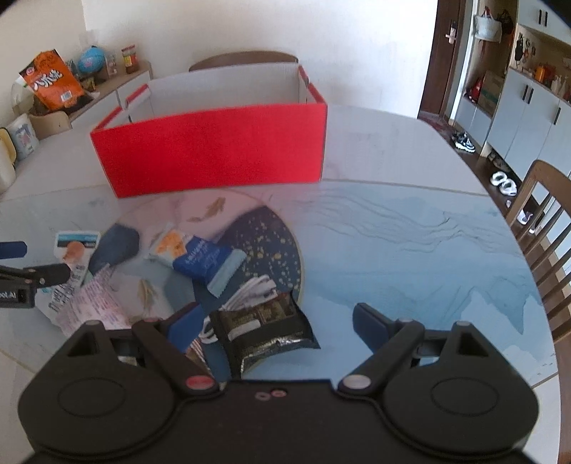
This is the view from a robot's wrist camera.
Tell me the distance from the camera to the surface at column 438, row 170. Report lengths in cm.
36.3
Camera distance of the surface at column 248, row 197 in cm?
31.3
Distance from camera to the surface at column 382, row 180 minus distance to the surface at column 327, row 273: what is it in cm?
9.4
How far is the surface at column 69, row 239 from me, looking through this camera in cm?
24.4
Tell me the distance from the camera to the surface at column 483, row 146. Report lengths in cm.
186.3
